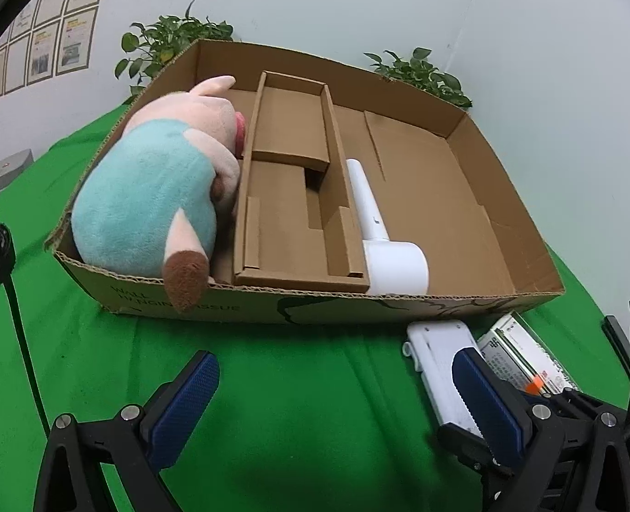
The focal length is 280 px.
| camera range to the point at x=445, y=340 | 9 in. |
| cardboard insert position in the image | x=289, y=207 |
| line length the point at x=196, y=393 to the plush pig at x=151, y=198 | 4 in. |
